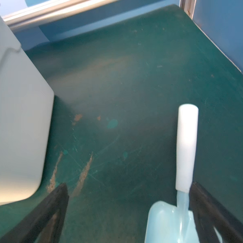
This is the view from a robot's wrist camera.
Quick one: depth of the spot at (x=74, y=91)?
Approximately 28.5 centimeters.

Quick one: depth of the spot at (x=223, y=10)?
Approximately 26.7 centimeters.

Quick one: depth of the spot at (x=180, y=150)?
Approximately 17.4 centimeters.

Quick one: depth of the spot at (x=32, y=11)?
Approximately 30.5 centimeters.

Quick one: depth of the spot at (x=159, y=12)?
Approximately 35.9 centimeters.

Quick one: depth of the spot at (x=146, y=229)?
Approximately 16.1 centimeters.

